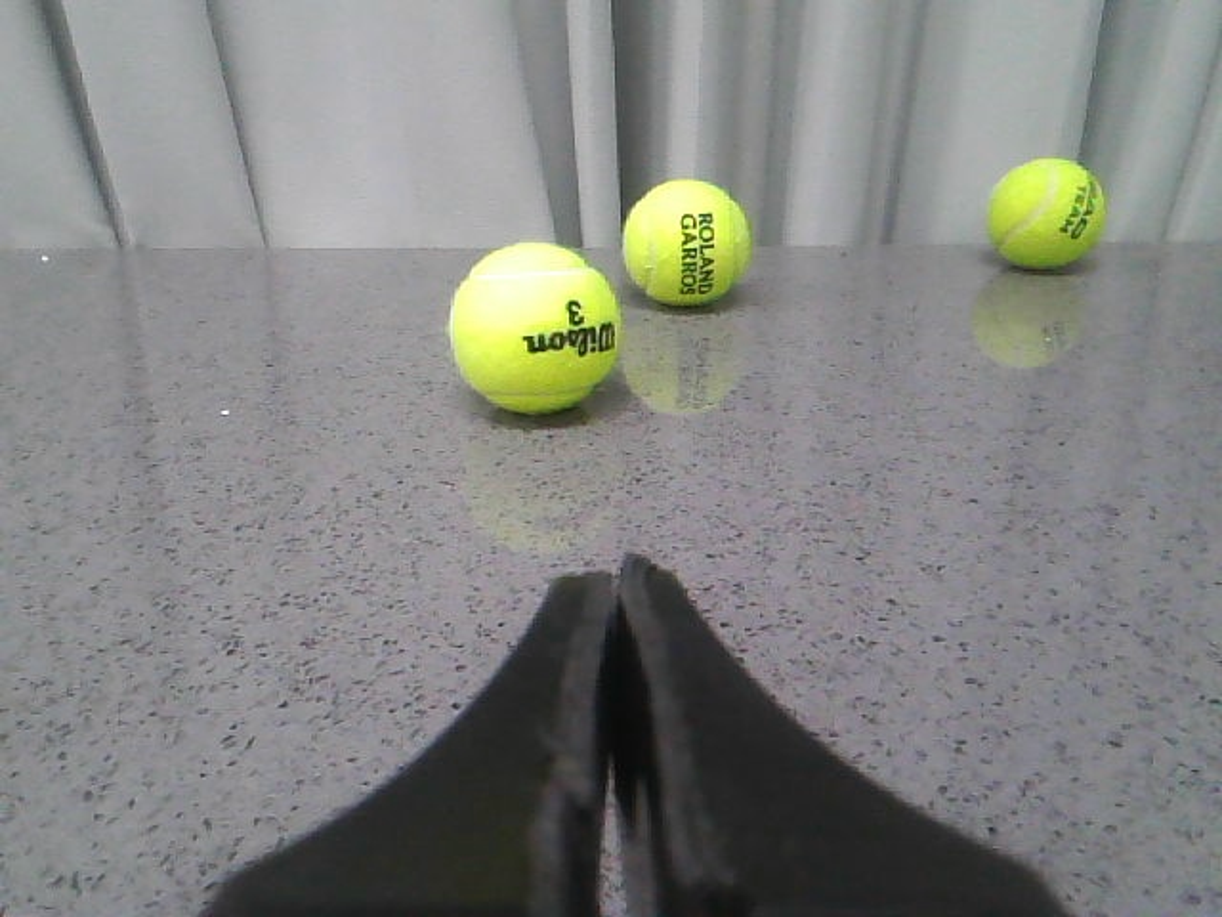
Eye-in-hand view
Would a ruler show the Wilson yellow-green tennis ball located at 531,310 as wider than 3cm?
yes

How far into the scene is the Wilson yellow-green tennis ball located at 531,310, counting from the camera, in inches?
roughly 13.6in

